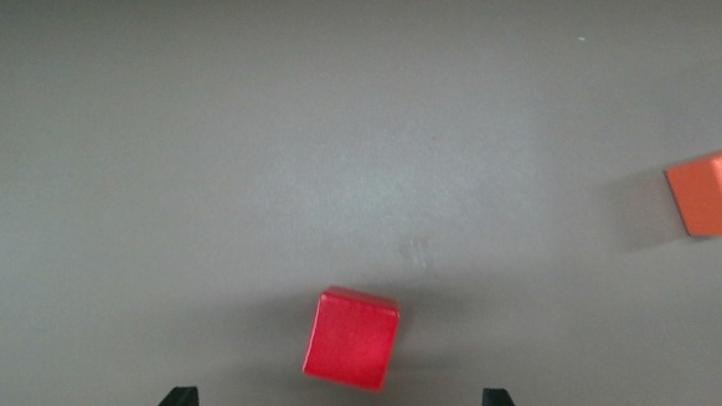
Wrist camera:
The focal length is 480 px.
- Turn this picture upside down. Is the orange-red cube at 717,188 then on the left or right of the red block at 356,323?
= left
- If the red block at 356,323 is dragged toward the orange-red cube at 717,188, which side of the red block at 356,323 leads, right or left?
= right
